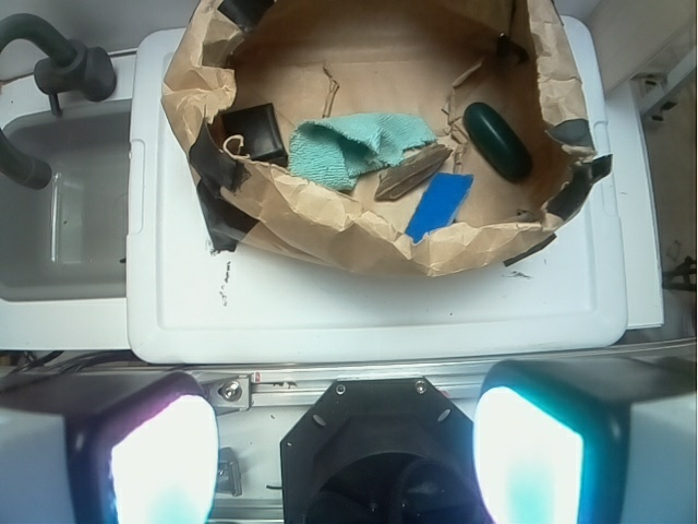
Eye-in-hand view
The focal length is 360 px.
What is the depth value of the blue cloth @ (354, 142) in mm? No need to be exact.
roughly 265 mm

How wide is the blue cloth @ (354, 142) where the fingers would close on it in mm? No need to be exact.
roughly 45 mm

